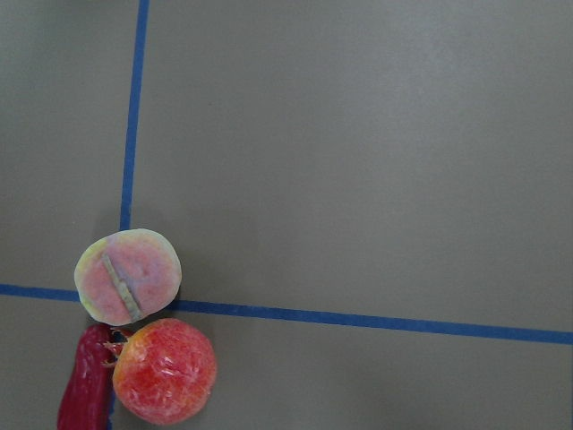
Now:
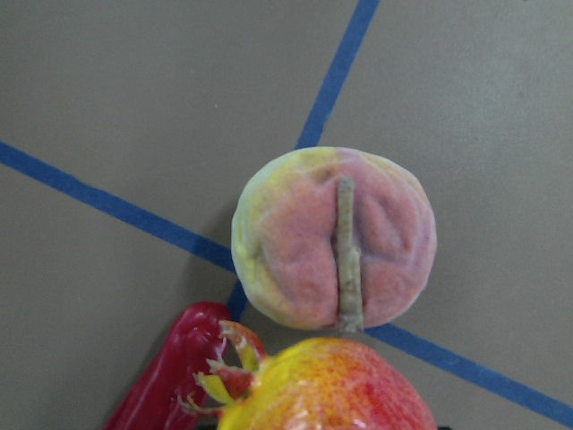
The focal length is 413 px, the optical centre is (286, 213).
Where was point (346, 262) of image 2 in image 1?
[119, 290]
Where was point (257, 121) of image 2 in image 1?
[94, 227]
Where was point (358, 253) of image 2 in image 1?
[124, 284]
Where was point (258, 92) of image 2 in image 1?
[89, 212]
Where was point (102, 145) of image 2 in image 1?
[24, 271]
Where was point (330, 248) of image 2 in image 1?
[112, 286]
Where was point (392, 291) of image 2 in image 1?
[149, 293]
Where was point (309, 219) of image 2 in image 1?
[98, 278]
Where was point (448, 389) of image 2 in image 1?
[240, 325]
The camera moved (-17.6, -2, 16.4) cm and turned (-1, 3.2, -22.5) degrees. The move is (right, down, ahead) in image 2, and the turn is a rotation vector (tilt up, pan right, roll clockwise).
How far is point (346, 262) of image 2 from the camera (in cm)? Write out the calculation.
Match in image 1: (119, 290)
Lens distortion: small
With the camera's turn undone = (119, 290) rotated by (1, -3.2, 22.5) degrees = (76, 209)
Disparity in x = 76 − 346 = -270 px
Pixels from centre = 76 − 286 = -210 px
Depth = (focal length × move right − pixels from centre × move ahead) ÷ disparity = (413 × (-17.6) − (-210) × 16.4) ÷ (-270) = (-7268.8 − (-3444)) ÷ (-270) = -3824.8 ÷ (-270) = 14.2 cm
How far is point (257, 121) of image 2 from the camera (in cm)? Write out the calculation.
Match in image 1: (94, 227)
Lens distortion: small
With the camera's turn undone = (94, 227) rotated by (1, -3.2, 22.5) degrees = (77, 139)
Disparity in x = 77 − 257 = -180 px
Pixels from centre = 77 − 286 = -209 px
Depth = (focal length × move right − pixels from centre × move ahead) ÷ disparity = (413 × (-17.6) − (-209) × 16.4) ÷ (-180) = (-7268.8 − (-3427.6)) ÷ (-180) = -3841.2 ÷ (-180) = 21.3 cm
